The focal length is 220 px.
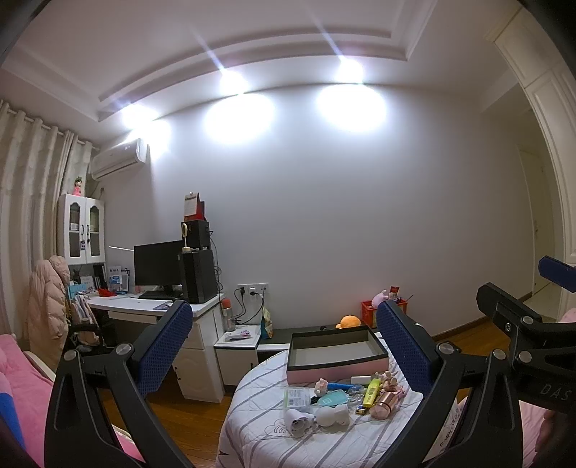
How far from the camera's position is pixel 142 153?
178.8 cm

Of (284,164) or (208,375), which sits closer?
(208,375)

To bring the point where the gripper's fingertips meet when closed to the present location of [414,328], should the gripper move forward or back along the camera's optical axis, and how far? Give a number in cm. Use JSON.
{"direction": "back", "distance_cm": 5.2}

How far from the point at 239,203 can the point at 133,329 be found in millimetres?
1767

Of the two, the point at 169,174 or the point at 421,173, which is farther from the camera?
the point at 169,174

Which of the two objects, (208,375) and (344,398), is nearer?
(344,398)

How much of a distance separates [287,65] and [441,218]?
1.894m

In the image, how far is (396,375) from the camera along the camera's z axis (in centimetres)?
43.8

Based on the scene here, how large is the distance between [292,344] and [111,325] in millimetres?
1878

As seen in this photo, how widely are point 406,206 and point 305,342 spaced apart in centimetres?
147.3

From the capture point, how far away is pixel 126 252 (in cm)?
182.8

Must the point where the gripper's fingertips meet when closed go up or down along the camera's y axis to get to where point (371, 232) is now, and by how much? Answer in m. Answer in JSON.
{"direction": "up", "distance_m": 0.073}

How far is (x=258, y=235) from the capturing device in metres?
1.715

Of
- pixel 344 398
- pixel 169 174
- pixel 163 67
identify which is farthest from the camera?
pixel 169 174

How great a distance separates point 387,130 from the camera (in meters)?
1.671

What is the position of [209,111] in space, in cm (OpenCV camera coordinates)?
(-71.1, -121.7, 181.4)

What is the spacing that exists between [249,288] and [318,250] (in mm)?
610

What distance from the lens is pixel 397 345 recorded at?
0.271ft

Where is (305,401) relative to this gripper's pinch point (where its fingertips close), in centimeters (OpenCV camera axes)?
(4.8, 31.8, 24.5)

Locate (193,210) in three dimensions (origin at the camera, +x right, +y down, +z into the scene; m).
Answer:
(-0.649, -0.189, 1.508)

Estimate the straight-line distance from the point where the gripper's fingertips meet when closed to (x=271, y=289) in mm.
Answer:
1608

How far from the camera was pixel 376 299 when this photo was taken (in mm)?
1487

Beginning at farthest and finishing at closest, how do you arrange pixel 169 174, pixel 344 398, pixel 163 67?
pixel 169 174, pixel 163 67, pixel 344 398

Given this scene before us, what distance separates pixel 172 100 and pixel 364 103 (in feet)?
6.021

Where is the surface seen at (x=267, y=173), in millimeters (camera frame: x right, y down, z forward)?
(-122, -510, 1732)

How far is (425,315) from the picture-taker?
157.7cm

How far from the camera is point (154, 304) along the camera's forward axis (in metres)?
1.365
